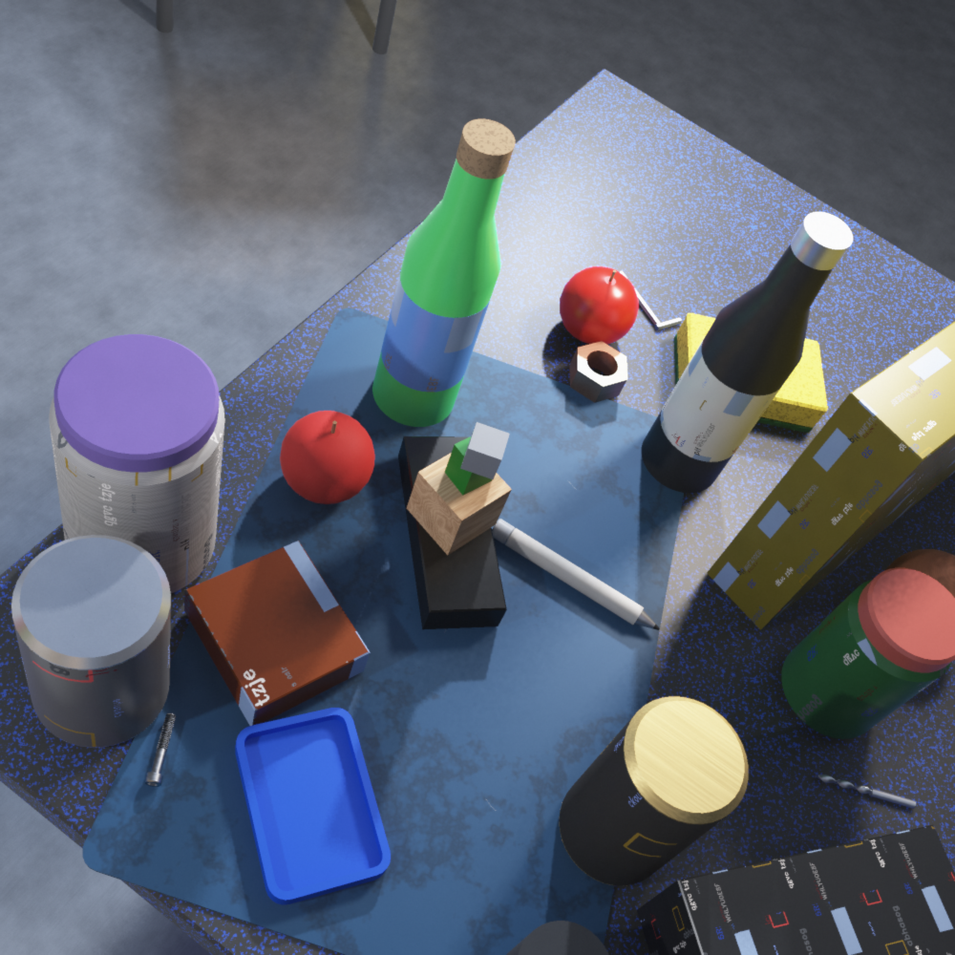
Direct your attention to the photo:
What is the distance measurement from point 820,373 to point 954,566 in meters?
0.195

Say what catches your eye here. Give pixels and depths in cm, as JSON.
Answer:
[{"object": "nut", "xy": [602, 362], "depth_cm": 85.6}]

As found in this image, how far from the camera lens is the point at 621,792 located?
1.849ft

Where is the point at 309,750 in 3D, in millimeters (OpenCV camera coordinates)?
(-95, 155, 641)

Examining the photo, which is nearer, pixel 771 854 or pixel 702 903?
pixel 702 903

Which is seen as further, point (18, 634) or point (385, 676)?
point (385, 676)

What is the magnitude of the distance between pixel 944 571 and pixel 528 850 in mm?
333

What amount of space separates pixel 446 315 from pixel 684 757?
30.3cm

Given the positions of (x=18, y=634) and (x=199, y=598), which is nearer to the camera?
(x=18, y=634)

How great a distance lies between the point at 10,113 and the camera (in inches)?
69.15

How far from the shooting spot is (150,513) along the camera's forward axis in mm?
592

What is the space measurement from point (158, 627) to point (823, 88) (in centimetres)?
216.8

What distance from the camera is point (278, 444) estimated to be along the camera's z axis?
0.757 meters

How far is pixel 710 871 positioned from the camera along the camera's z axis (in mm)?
659

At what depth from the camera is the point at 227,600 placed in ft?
2.147

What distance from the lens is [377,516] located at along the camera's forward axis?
0.743 m

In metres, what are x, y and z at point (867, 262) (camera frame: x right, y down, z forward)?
(0.352, -0.194, 1.015)

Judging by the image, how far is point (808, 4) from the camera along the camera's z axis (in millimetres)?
2508
